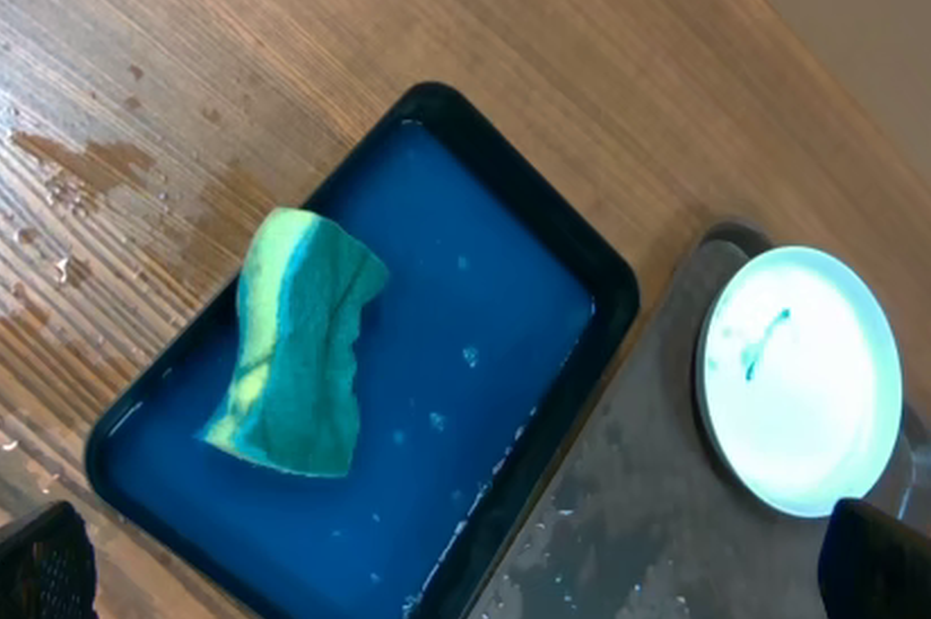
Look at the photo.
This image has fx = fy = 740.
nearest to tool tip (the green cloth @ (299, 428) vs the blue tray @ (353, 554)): The green cloth
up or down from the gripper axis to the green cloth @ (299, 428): Down
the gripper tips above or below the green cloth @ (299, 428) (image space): Below
